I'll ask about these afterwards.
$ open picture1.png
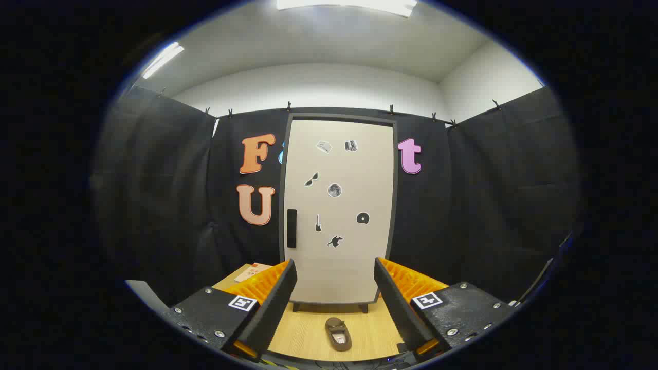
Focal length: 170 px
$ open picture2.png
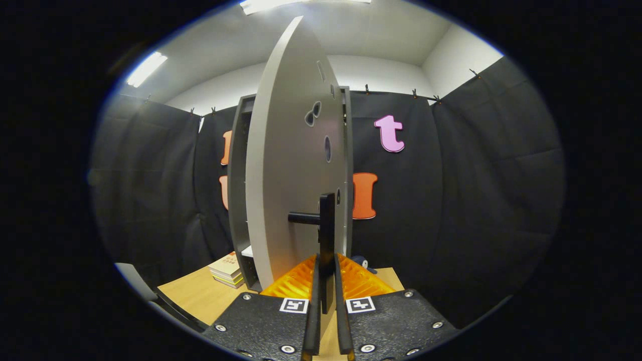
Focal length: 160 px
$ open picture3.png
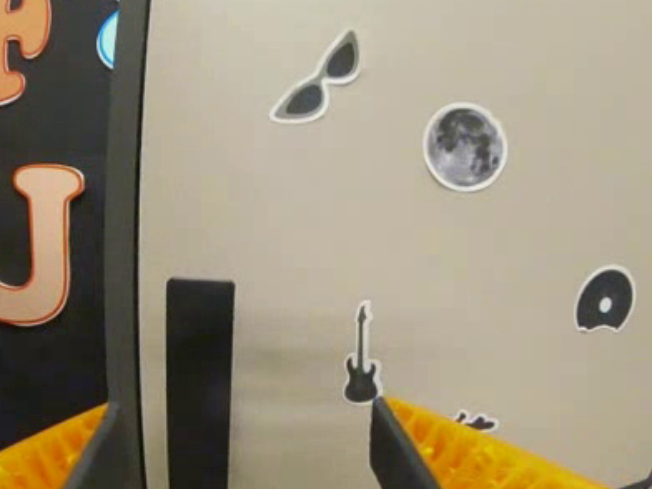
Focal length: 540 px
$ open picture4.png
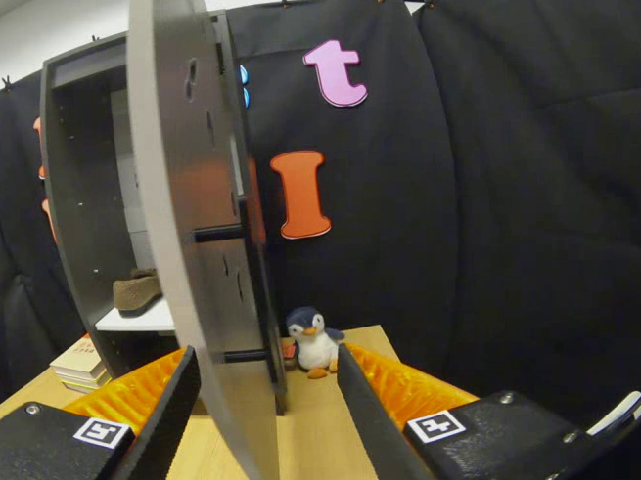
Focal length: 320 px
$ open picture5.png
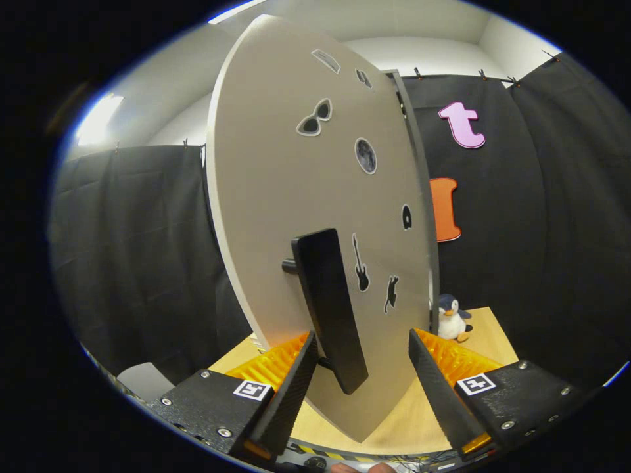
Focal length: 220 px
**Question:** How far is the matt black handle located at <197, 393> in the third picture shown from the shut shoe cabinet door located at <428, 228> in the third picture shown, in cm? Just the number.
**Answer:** 14.1

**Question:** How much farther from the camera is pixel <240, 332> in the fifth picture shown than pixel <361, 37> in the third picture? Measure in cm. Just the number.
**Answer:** 89.3

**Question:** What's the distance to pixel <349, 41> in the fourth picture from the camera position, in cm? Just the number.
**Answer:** 86.9

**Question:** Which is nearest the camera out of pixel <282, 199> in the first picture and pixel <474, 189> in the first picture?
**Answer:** pixel <282, 199> in the first picture

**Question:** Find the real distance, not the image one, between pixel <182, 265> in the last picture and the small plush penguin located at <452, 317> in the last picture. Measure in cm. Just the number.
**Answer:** 130.4

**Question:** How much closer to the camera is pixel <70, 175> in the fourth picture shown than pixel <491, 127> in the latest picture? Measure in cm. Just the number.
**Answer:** 10.1

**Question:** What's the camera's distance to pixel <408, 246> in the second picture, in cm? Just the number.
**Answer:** 85.8

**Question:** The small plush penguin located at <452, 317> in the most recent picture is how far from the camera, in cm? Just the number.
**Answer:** 56.5

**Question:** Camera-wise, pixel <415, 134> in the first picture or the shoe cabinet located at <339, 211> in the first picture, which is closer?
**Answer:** shoe cabinet located at <339, 211> in the first picture

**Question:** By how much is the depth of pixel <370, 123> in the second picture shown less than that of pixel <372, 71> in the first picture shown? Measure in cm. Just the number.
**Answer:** 26.9

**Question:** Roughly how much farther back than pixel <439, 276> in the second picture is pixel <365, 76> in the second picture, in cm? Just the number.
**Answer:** 22.8

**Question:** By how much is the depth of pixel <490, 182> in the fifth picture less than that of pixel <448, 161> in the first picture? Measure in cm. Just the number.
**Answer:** 38.7

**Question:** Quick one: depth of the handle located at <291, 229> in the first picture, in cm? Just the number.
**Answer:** 48.4

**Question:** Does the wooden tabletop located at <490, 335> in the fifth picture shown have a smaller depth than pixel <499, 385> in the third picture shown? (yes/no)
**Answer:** no

